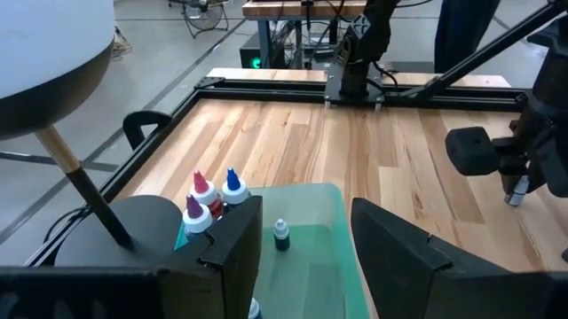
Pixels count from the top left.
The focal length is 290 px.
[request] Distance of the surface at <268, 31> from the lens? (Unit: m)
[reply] I'd say 1.76 metres.
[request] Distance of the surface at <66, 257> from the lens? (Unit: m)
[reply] I'd say 0.34 metres.
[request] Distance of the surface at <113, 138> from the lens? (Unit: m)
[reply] I'd say 2.33 metres.
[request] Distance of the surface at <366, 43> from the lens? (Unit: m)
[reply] I'd say 0.55 metres.
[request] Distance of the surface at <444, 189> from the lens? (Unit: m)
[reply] I'd say 0.43 metres.
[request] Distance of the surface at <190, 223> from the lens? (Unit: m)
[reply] I'd say 0.29 metres.
